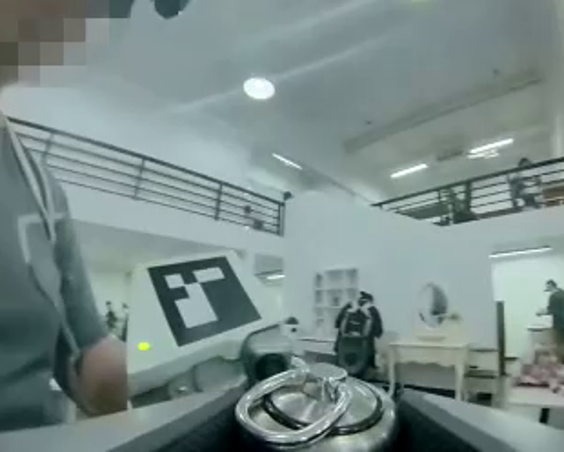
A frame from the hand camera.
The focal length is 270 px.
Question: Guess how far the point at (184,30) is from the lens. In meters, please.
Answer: The camera is 3.945 meters from the point at (184,30).

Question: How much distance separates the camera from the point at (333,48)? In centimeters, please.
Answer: Roughly 435.7 centimeters from the viewpoint.

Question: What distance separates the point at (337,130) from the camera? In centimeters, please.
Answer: Depth: 656.1 centimeters.

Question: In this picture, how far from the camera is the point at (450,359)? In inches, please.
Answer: Maybe 106.4 inches.

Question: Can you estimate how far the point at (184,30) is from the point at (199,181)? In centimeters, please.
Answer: ~270.7 centimeters

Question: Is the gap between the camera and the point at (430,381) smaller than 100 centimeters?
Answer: No.

